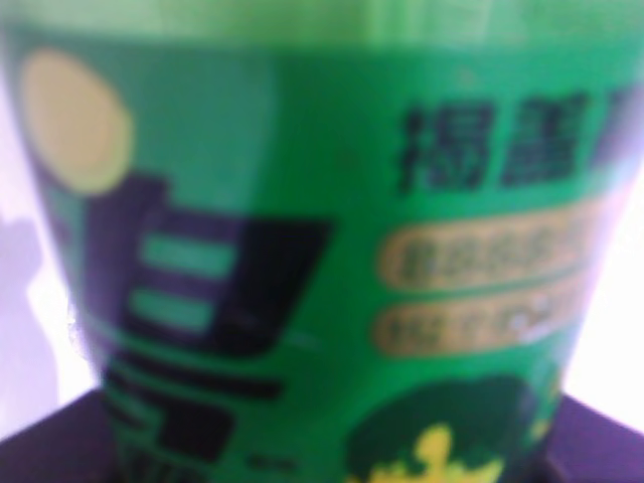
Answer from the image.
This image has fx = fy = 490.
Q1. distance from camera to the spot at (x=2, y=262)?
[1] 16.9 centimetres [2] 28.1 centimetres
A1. 1

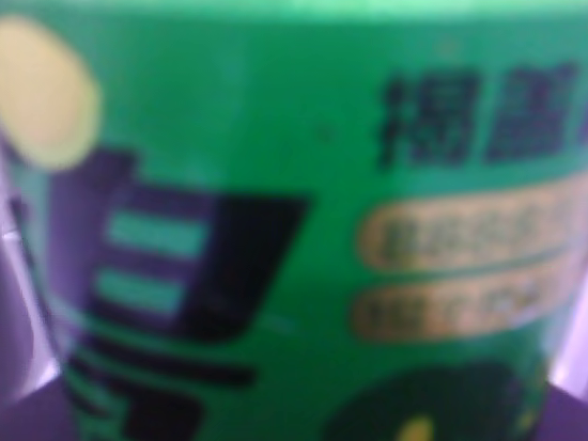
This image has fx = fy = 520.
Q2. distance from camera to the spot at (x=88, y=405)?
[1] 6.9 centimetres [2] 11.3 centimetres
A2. 1

